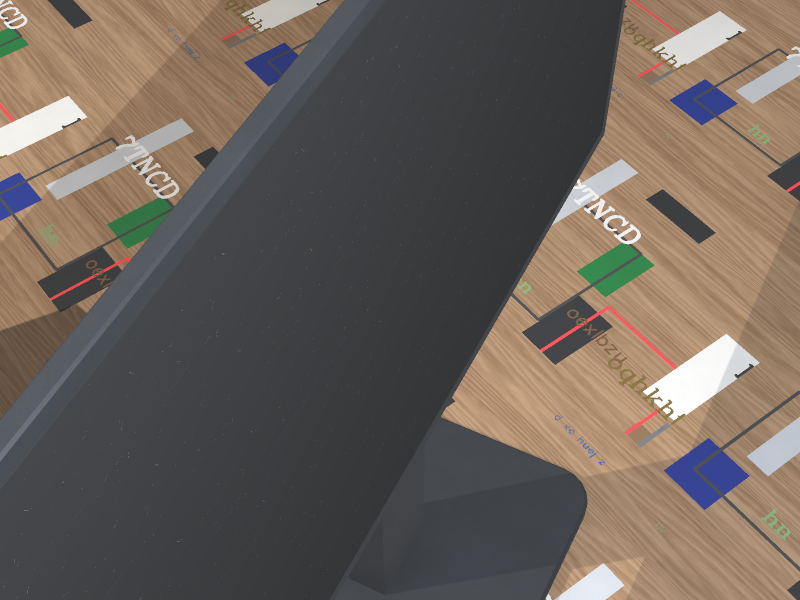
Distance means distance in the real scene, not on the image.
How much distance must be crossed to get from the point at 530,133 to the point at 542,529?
0.28 metres

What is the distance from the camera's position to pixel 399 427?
2.265ft

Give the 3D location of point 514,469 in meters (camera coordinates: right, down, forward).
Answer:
(0.077, 0.114, 0.901)

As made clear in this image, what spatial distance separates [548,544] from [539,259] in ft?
0.82

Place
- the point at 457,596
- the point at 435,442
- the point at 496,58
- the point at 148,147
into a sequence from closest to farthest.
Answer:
the point at 496,58 < the point at 457,596 < the point at 435,442 < the point at 148,147

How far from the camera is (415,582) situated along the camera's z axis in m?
0.85

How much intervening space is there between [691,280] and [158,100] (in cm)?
47.0

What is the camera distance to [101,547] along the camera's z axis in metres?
0.41

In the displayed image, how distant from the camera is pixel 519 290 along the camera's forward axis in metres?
1.01

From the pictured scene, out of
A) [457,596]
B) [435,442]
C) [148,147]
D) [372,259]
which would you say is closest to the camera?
[372,259]

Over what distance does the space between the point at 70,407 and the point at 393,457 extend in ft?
1.15

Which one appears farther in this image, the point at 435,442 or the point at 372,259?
the point at 435,442

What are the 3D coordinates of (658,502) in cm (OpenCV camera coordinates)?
(17.3, 13.5, 89.7)

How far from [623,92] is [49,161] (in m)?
0.48

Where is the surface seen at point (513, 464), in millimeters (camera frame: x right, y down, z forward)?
(76, 111, 904)

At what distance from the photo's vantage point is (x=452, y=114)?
583 millimetres

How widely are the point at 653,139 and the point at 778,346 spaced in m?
0.22

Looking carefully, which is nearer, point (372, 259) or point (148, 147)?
point (372, 259)

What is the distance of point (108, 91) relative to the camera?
1.15 meters

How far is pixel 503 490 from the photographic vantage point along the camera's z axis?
2.925ft

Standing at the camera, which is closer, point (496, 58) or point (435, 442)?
point (496, 58)

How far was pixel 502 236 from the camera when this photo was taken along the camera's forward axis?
746 mm

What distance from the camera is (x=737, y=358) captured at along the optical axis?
970 millimetres
